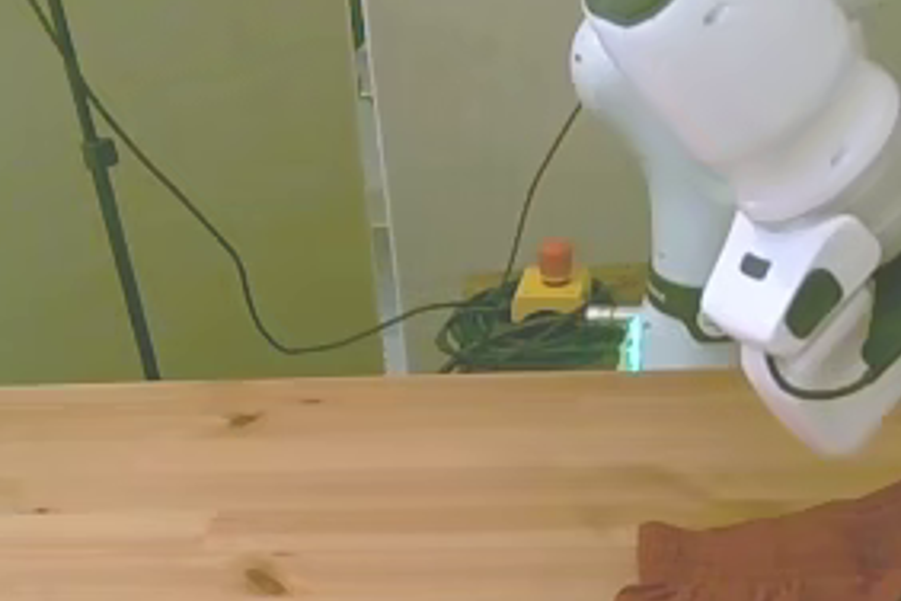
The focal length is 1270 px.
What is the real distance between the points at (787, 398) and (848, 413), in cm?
3.7
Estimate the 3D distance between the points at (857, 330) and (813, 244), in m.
0.050
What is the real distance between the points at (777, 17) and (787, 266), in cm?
12.0
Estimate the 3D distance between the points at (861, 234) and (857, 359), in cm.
7.5
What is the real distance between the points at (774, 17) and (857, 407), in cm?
19.9
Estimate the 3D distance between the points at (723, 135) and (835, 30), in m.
0.061
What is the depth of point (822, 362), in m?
0.584
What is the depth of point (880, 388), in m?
0.614
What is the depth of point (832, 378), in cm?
60.1
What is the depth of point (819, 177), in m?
0.535
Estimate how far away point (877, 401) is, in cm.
61.6
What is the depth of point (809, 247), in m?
0.562
